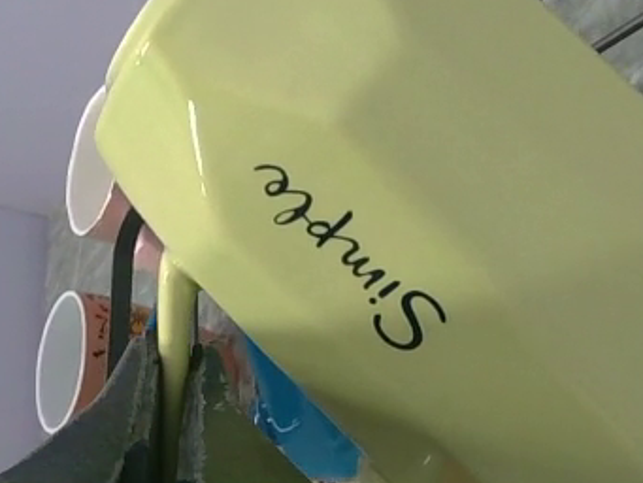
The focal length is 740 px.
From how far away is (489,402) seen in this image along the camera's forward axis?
0.116 meters

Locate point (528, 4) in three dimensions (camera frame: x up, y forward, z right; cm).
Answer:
(3.7, 12.3, 3.2)

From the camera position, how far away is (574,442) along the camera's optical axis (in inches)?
4.57

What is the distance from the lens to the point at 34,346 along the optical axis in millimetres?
787

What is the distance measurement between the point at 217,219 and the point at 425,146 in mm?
32

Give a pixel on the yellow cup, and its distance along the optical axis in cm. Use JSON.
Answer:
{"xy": [462, 229], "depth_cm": 11.0}

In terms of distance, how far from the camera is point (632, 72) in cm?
27.4

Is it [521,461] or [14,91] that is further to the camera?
[14,91]

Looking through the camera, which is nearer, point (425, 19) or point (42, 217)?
point (425, 19)

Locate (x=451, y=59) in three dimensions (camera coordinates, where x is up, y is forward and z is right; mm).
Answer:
(27, 114, 19)

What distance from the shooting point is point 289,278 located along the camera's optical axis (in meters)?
0.114

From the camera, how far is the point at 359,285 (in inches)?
4.44

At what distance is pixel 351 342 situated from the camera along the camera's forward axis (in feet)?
0.380

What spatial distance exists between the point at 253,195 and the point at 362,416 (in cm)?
4.1

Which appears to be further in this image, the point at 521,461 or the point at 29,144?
the point at 29,144

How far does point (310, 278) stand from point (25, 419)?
728 mm

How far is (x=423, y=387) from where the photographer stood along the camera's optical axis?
0.117 meters

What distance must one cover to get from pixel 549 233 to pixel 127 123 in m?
0.067
